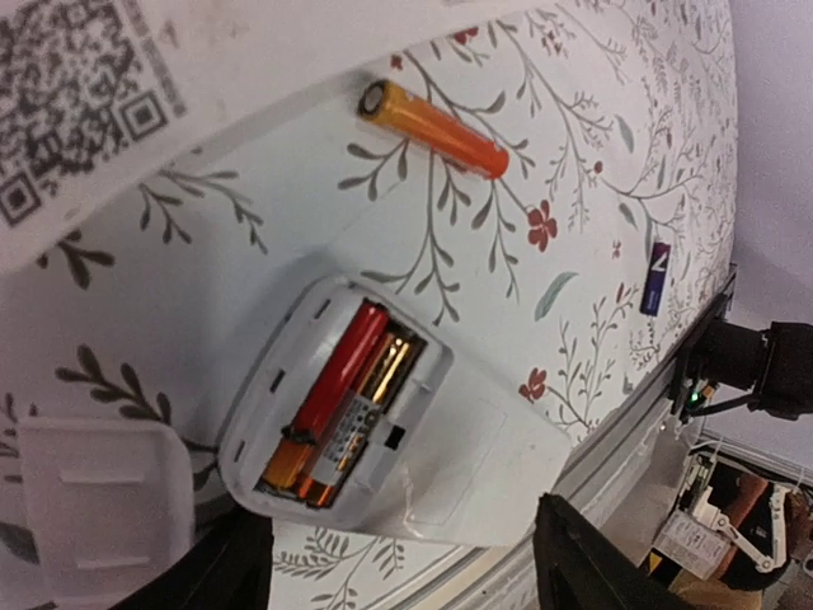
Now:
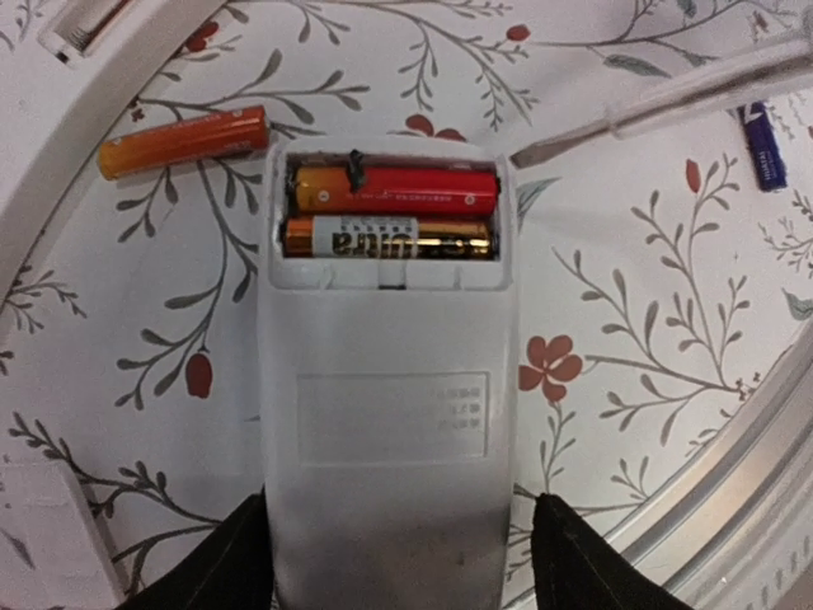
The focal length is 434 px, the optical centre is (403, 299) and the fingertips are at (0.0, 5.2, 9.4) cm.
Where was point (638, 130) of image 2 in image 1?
[613, 256]
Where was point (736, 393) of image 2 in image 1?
[587, 428]
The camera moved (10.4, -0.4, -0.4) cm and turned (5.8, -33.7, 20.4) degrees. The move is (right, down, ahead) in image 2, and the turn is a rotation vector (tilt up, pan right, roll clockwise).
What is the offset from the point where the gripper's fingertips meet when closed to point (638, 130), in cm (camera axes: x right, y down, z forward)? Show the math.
Match in image 1: (613, 256)
Lens distortion: large, but it mostly cancels out here
With the camera's turn undone = (613, 256) rotated by (-5.8, 33.7, -20.4) degrees = (1063, 100)
Disparity in x = 1063 − 638 = 425 px
Pixels from centre = 1063 − 403 = 660 px
Depth = (focal length × move right − pixels from centre × move ahead) / disparity = (434 × 10.4 − 660 × (-0.4)) / 425 = (4513.6 − (-264)) / 425 = 4777.6 / 425 = 11.2 cm
Right of the camera ≈ 7.2 cm
Down from the camera ≈ -5.1 cm
Offset = (right, down, depth) − fingertips = (7.2, -5.1, 11.2) − (0.0, 5.2, 9.4) = (7.2, -10.3, 1.8) cm
Between the fingers? no
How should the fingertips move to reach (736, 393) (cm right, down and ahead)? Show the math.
Match in image 1: (587, 428)
Lens distortion: large, but it mostly cancels out here
With the camera's turn undone = (587, 428) rotated by (-5.8, 33.7, -20.4) degrees = (1175, 393)
Disparity in x = 1175 − 736 = 439 px
Pixels from centre = 1175 − 403 = 772 px
Depth = (focal length × move right − pixels from centre × move ahead) / disparity = (434 × 10.4 − 772 × (-0.4)) / 439 = (4513.6 − (-308.8)) / 439 = 4822.4 / 439 = 11.0 cm
Right of the camera ≈ 10.8 cm
Down from the camera ≈ 3.1 cm
Offset = (right, down, depth) − fingertips = (10.8, 3.1, 11.0) − (0.0, 5.2, 9.4) = (10.8, -2.1, 1.6) cm
Between the fingers? no
